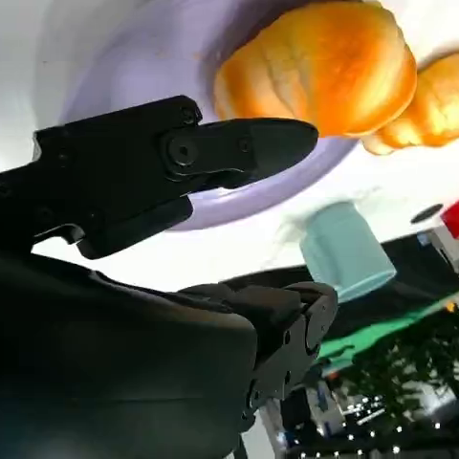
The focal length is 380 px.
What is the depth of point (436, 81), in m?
0.272
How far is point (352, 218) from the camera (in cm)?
42.2
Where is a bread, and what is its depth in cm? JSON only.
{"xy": [333, 66], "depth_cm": 16.5}
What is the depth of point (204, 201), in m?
0.299
